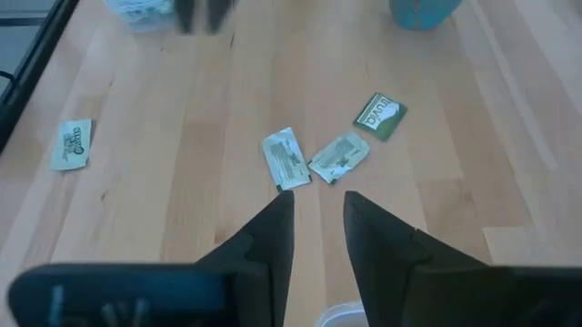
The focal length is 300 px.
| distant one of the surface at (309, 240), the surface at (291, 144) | The surface at (291, 144). |
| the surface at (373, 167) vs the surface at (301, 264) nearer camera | The surface at (301, 264). |
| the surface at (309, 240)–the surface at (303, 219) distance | 0.02 m. |
